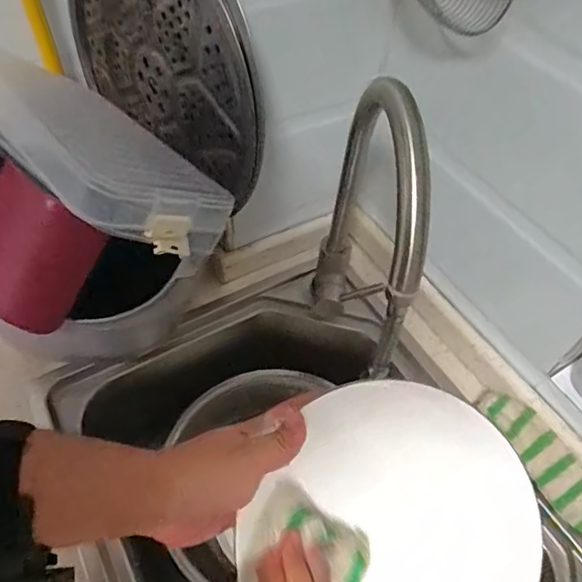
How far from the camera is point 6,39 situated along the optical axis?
56.7cm

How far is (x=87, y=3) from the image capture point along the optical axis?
55.2 cm

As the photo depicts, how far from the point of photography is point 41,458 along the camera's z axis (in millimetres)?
312

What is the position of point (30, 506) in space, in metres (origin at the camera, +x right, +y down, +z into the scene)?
(-0.154, 0.128, 0.301)

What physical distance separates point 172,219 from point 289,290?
291 millimetres

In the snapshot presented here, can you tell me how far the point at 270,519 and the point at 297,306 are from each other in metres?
0.392

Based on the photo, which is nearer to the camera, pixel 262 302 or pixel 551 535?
pixel 551 535

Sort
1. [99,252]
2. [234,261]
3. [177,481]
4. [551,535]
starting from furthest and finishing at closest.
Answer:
[234,261] > [551,535] > [99,252] > [177,481]

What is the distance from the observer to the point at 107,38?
57.7cm

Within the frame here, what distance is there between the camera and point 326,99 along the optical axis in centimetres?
60.4

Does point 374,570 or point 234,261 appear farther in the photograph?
point 234,261

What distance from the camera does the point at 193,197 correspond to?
1.584 ft

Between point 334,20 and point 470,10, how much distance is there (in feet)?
0.498

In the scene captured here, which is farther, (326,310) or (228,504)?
(326,310)

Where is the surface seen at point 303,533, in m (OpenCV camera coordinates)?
(0.009, 0.167, 0.351)

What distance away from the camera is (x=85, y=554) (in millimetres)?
478

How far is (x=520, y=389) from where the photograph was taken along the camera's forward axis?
60.8 centimetres

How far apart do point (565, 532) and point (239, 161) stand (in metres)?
0.509

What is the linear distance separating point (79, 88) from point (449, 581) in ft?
2.103

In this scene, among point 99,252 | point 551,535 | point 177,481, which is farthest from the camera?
point 551,535

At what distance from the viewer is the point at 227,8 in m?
0.431

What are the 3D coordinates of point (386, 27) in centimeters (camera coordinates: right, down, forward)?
(10.5, -28.8, 55.8)

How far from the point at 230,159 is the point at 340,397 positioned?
0.918 ft
